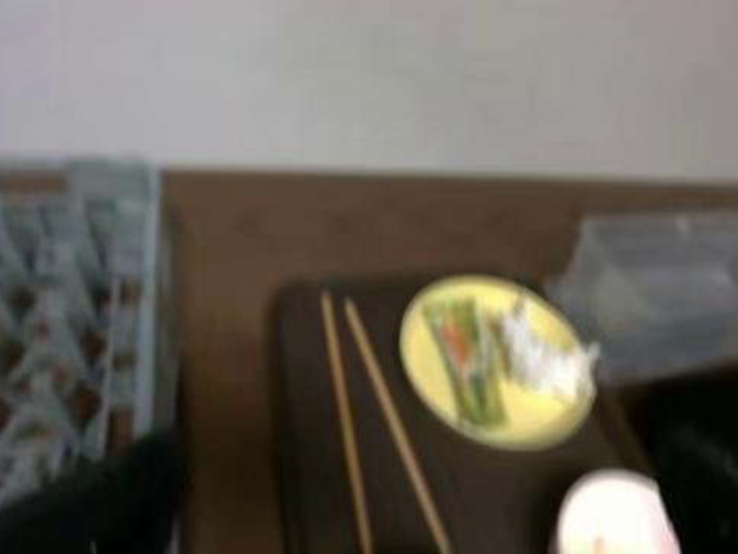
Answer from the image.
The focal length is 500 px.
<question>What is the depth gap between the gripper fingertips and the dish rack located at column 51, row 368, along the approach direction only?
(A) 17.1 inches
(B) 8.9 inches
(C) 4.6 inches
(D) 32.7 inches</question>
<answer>(B)</answer>
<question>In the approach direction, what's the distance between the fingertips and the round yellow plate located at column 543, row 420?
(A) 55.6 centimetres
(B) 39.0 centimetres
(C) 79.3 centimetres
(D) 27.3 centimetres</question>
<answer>(D)</answer>
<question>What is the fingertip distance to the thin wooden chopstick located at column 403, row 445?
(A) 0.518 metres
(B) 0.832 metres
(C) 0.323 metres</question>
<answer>(C)</answer>
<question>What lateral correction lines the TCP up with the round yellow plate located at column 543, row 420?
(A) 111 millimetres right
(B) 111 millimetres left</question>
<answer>(A)</answer>
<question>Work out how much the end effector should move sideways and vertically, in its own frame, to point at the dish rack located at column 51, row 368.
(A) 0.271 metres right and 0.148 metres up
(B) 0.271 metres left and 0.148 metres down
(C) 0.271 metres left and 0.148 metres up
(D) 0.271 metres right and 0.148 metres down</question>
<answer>(B)</answer>
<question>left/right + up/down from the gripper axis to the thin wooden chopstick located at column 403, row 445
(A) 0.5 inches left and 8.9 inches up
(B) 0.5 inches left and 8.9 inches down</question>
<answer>(B)</answer>
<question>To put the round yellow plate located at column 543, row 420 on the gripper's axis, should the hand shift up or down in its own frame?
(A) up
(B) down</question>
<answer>(B)</answer>
